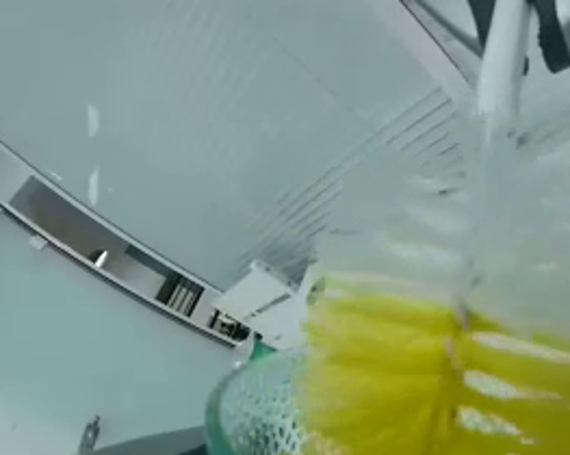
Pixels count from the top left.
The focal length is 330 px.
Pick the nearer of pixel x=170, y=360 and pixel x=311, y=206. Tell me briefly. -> Closer: pixel x=311, y=206
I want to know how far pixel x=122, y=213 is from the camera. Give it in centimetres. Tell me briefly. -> It's about 109.2 centimetres away.
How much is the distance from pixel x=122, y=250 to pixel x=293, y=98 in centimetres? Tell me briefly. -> roughly 706.6 centimetres
